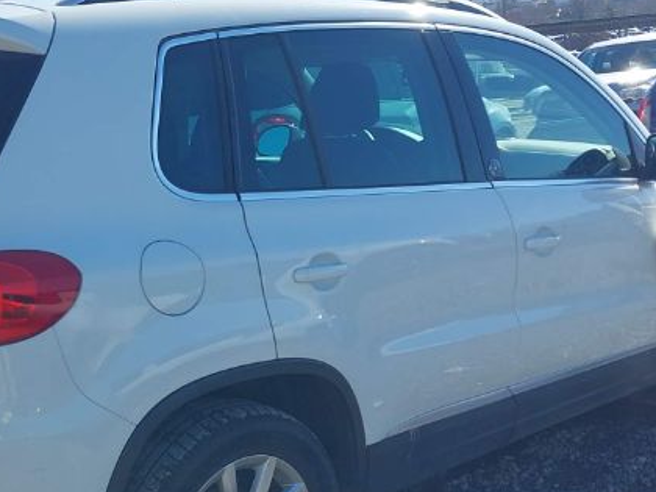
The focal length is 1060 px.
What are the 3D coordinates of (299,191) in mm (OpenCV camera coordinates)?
(-87, -160, 3134)

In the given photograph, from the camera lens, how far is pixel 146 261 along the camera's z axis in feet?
8.57

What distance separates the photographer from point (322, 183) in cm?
323

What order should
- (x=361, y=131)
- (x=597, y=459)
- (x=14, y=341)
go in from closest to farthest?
1. (x=14, y=341)
2. (x=361, y=131)
3. (x=597, y=459)

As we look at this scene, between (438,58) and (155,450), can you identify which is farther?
(438,58)

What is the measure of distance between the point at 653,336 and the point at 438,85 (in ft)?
5.43

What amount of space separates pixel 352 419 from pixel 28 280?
48.4 inches

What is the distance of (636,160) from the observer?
182 inches

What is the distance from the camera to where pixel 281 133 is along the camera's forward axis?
320 cm

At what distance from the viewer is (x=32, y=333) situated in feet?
7.89

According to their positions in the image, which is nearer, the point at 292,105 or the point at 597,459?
the point at 292,105

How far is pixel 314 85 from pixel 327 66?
0.11 meters

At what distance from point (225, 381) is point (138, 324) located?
347mm

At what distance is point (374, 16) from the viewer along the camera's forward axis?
3.68 meters

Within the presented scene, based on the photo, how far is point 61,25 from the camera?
9.19 ft

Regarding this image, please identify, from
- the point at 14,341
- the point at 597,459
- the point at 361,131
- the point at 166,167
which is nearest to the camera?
the point at 14,341

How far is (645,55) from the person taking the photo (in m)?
16.5

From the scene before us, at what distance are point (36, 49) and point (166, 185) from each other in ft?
1.58

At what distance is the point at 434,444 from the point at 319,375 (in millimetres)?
712

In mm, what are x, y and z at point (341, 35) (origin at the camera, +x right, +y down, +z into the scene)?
(39, -687, 3529)

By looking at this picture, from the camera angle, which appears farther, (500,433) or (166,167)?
(500,433)

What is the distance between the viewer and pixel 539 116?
4413mm

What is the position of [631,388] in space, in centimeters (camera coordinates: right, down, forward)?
(129, 61, 465)
